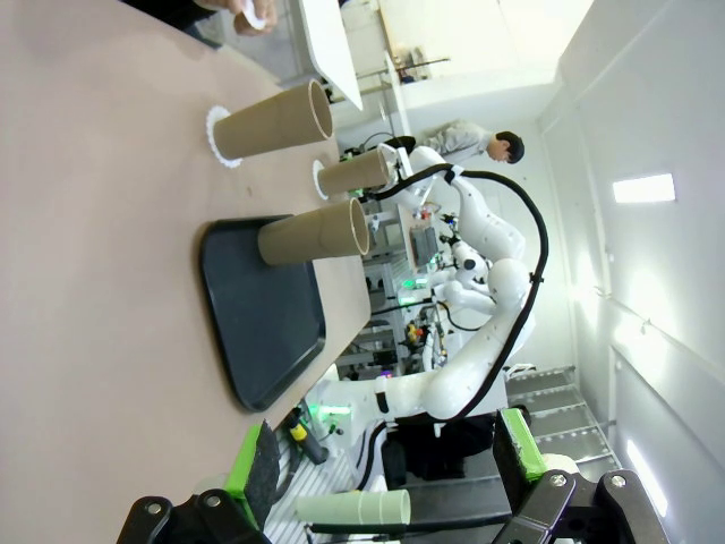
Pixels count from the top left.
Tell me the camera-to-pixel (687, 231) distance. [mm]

2200 millimetres

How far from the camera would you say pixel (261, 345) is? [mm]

585 millimetres

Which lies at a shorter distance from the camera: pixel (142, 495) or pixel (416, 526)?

Pixel (142, 495)

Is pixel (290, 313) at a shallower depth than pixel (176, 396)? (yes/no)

No

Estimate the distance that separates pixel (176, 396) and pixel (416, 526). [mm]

537 millimetres

